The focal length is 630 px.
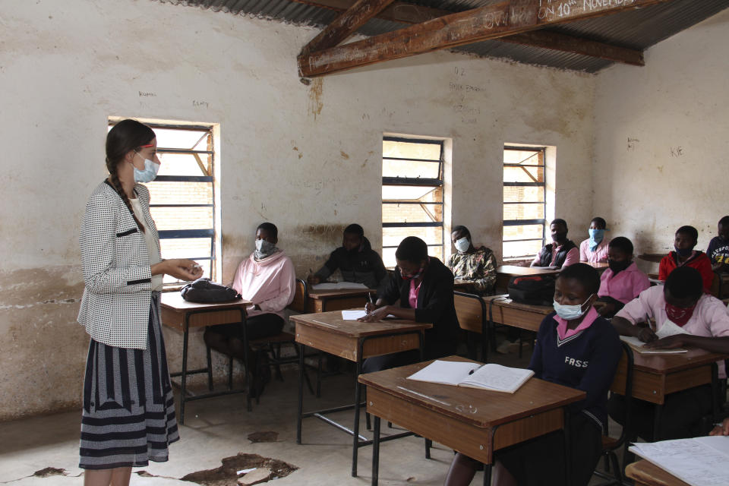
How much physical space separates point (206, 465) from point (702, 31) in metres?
6.74

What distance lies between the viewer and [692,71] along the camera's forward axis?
278 inches

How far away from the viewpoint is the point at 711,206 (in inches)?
275

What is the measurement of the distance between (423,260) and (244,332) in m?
1.58

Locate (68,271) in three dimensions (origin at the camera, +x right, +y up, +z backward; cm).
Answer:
(-218, -21, -464)

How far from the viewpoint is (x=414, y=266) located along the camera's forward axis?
3805mm

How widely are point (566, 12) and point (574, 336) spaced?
196 cm

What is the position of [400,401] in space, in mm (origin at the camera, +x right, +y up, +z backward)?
(143, -629, -2508)

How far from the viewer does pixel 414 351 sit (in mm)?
3873

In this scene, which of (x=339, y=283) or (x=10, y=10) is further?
(x=339, y=283)

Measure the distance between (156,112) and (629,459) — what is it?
404 cm

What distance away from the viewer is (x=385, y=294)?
4.25 metres

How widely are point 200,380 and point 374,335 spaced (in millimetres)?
2349

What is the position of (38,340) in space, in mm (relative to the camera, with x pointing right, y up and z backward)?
(-2350, -703, -4551)

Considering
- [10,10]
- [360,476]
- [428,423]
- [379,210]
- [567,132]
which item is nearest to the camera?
[428,423]

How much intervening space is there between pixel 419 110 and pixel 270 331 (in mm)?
2844

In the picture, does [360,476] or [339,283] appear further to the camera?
[339,283]

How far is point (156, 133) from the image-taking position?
16.9 feet

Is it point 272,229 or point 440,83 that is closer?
point 272,229

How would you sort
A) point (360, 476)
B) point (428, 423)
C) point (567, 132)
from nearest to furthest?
point (428, 423) < point (360, 476) < point (567, 132)

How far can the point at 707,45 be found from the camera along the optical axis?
692 cm

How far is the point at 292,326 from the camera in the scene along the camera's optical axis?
19.3 ft

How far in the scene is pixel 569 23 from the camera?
6473 millimetres
